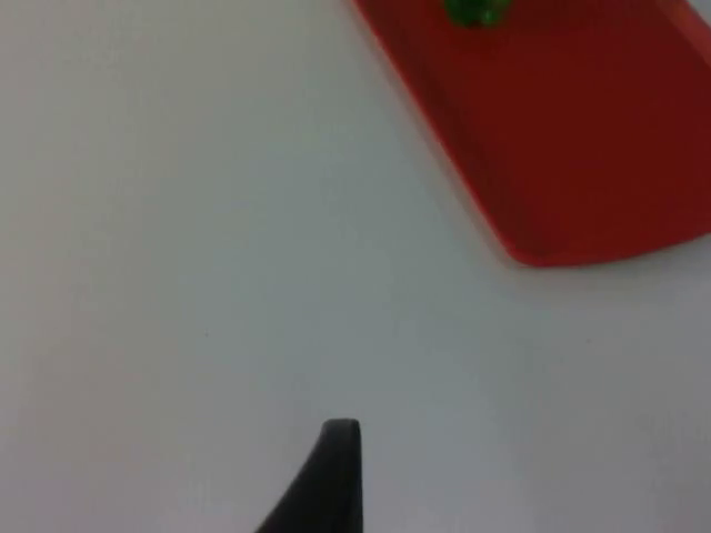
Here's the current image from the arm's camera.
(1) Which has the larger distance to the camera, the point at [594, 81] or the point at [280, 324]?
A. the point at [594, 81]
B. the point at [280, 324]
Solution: A.
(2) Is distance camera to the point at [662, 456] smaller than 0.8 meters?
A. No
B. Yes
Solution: B.
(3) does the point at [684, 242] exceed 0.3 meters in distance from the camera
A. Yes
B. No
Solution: A.
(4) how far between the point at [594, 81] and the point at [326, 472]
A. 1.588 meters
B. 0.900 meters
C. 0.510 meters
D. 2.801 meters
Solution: C.
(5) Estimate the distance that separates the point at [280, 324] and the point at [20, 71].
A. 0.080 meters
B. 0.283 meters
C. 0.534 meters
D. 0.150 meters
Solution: B.
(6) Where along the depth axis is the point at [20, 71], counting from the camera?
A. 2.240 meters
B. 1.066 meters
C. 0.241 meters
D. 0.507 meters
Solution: D.
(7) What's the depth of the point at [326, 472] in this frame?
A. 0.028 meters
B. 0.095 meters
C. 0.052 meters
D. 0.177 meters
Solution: B.
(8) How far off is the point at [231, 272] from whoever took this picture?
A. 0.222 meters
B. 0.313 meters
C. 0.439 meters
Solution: C.
